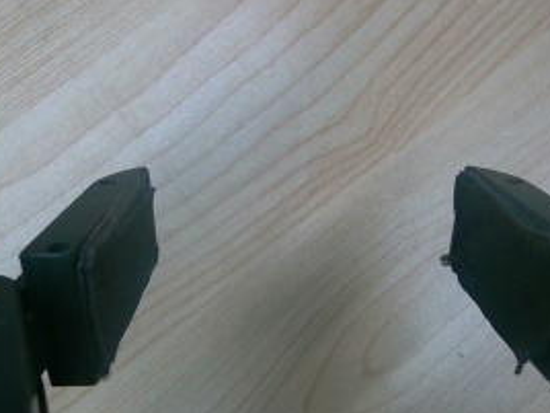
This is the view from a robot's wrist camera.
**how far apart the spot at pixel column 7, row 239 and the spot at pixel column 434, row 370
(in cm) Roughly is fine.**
14 cm

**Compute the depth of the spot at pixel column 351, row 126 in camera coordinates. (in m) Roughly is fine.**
0.14 m

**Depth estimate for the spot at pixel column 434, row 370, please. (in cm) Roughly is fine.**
13 cm

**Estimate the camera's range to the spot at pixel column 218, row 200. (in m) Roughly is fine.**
0.14 m

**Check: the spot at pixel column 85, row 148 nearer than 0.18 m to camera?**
yes

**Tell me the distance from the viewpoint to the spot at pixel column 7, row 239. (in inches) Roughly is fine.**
5 in

